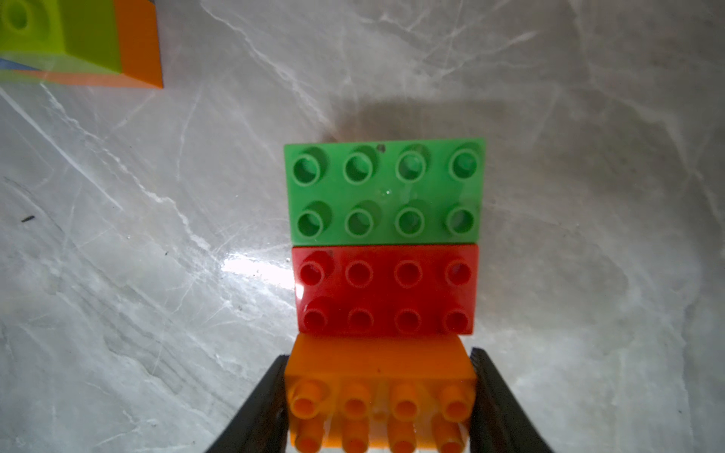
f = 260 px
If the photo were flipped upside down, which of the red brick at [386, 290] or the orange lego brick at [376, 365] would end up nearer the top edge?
The orange lego brick

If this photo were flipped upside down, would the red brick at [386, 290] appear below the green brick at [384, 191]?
No

